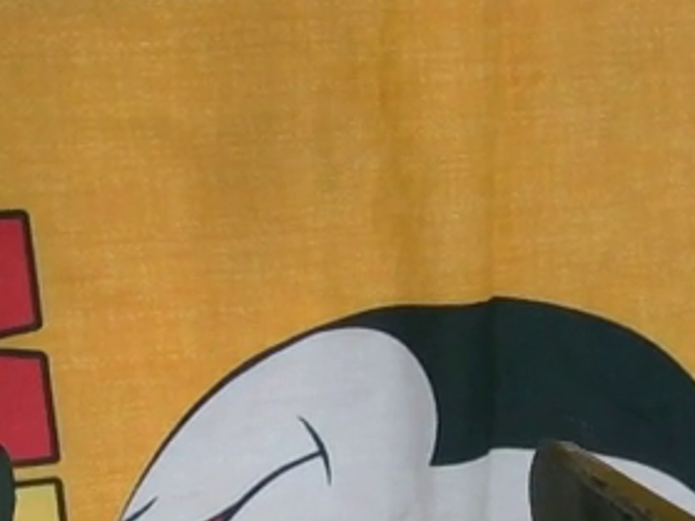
Looking through the camera, the spot at [16, 300] is about 0.270 m away.
The range from the camera to the spot at [628, 258] is 0.324 m.
From the lens, the spot at [205, 492] is about 0.296 m away.
